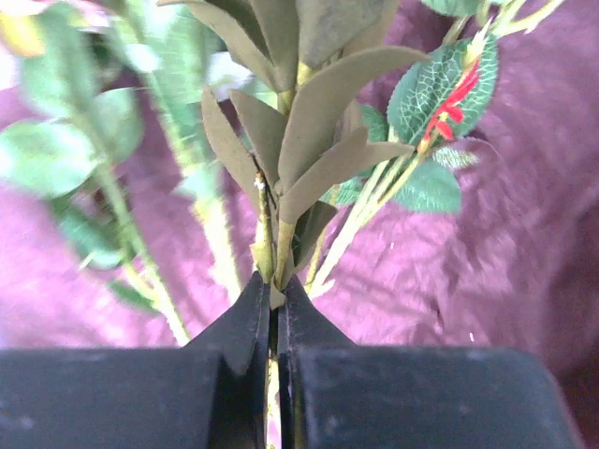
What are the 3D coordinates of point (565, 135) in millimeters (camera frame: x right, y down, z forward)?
(122, -41, 191)

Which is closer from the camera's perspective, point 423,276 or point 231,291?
point 423,276

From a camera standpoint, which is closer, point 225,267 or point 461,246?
point 461,246

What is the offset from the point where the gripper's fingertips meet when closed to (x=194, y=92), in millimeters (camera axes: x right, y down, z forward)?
(-38, -79, 31)

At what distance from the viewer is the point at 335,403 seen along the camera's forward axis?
0.102 ft

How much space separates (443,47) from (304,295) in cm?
12.0

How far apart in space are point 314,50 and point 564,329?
0.614ft

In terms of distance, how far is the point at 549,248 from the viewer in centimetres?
21.1

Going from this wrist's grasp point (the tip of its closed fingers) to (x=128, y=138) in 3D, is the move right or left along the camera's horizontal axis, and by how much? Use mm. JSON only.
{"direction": "left", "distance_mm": 77}

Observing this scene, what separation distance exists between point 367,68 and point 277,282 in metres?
0.064

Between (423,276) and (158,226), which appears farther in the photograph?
(158,226)

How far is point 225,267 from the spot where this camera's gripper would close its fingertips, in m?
0.108

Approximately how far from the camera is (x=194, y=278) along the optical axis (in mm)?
272

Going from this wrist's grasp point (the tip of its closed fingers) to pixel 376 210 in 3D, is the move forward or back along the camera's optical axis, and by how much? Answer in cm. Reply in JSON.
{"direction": "forward", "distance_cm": 6.8}

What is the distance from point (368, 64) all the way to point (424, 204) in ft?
0.421

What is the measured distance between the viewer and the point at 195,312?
0.938ft

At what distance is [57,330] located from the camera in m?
0.327

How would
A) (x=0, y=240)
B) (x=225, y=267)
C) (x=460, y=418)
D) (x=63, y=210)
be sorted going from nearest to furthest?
(x=460, y=418), (x=63, y=210), (x=225, y=267), (x=0, y=240)

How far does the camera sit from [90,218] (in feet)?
0.641

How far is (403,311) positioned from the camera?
24.6cm

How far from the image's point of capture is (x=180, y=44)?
170mm

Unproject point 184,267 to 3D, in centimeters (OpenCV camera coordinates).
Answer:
(-7.7, 2.9, 26.9)

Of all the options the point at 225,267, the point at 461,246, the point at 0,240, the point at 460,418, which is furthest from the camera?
the point at 0,240

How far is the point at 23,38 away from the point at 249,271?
0.533 feet

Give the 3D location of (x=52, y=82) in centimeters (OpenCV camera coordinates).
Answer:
(-10.6, -6.1, 16.9)

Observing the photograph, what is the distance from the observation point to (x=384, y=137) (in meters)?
0.193

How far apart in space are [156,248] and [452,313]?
19.0cm
